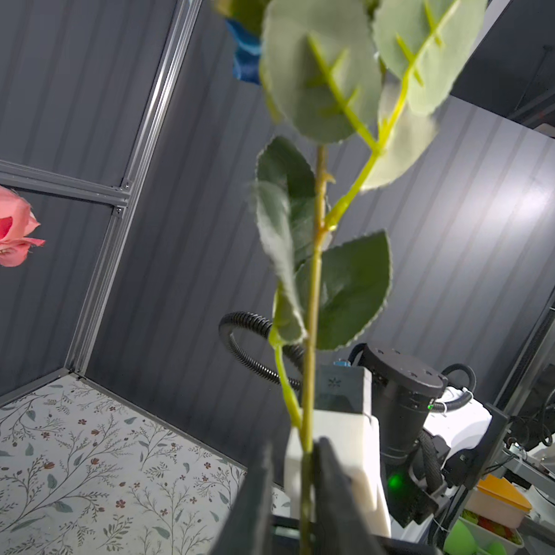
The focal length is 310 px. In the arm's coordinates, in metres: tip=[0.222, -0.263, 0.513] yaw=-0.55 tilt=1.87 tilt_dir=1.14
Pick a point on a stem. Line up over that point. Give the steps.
Stem: pixel (305, 519)
Spot straight below the gripper: (292, 453)
Error right in the picture ≈ 0.000 m
Error up in the picture ≈ -0.028 m
Picture right, in the arm's axes = (cos(yaw), sin(yaw)) = (cos(-0.55), sin(-0.55)) = (0.853, -0.523)
Picture up, in the arm's axes = (-sin(yaw), cos(yaw)) = (0.523, 0.853)
Move = error right * picture right + error up * picture up = 0.000 * (0.853, -0.523) + (-0.028) * (0.523, 0.853) = (-0.015, -0.024) m
New position = tip + move = (0.222, -0.263) + (-0.015, -0.024) = (0.207, -0.287) m
Length of the move = sqrt((-0.015)^2 + (-0.024)^2) = 0.028 m
Already lined up (within 0.02 m)? 0.028 >= 0.02, so no
